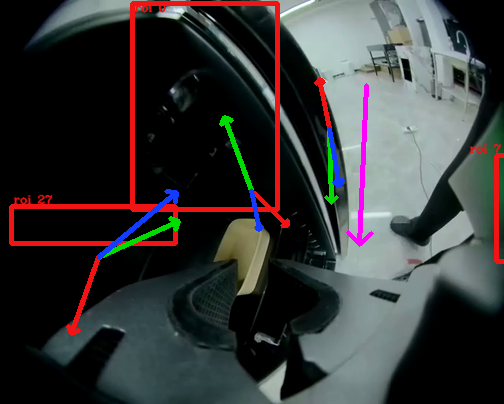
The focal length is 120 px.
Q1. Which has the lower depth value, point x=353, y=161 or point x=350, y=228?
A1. point x=350, y=228

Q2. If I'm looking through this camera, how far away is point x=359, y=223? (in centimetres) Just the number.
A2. 69.0

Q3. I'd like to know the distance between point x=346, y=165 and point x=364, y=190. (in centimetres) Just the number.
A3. 33.2

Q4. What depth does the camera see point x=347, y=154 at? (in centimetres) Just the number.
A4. 100.9

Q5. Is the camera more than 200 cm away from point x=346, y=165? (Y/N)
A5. N

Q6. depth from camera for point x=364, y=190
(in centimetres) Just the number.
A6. 77.2

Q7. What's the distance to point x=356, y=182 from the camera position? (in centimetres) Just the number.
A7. 84.3

